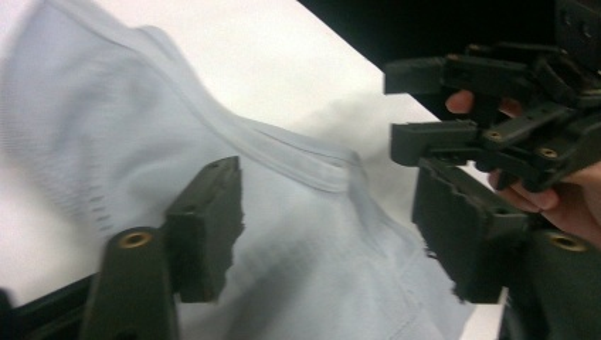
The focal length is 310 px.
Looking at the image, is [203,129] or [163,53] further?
[163,53]

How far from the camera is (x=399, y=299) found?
207 millimetres

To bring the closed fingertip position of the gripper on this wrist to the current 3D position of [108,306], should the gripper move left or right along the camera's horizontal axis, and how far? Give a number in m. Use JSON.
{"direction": "left", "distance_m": 0.041}

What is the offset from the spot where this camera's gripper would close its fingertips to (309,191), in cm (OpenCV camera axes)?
(-0.3, 0.8, 11.7)

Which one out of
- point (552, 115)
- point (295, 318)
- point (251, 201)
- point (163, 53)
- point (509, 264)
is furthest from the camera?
point (163, 53)

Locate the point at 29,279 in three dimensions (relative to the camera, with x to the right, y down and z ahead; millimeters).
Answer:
(-121, 49, 136)

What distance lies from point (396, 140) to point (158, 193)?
0.139 meters

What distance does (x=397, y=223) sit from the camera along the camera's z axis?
24.7 centimetres

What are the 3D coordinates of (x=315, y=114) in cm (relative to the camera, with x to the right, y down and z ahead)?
(1.4, -5.2, 28.5)

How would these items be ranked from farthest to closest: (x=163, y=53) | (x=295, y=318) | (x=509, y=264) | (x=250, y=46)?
(x=250, y=46), (x=163, y=53), (x=295, y=318), (x=509, y=264)

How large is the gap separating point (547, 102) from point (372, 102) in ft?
0.629

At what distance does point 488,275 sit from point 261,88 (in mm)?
238

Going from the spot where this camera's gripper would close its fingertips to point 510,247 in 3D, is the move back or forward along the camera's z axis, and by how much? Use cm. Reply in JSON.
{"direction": "back", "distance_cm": 4.4}

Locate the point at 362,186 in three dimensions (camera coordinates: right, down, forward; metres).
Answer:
(0.051, 0.013, 0.257)

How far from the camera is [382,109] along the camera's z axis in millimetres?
337

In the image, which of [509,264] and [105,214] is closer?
[509,264]

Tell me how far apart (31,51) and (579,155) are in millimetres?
320

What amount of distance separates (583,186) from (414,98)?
246mm

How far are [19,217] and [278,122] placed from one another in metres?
0.174

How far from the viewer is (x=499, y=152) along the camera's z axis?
14.1 cm

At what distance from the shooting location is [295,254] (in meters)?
0.197

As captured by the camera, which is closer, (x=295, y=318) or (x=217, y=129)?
(x=295, y=318)

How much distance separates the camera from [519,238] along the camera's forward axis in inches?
2.72

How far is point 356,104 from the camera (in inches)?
12.67

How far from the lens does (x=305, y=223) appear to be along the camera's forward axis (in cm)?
21.4

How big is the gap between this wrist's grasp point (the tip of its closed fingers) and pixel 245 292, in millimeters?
95

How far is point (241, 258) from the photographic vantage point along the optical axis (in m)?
0.182
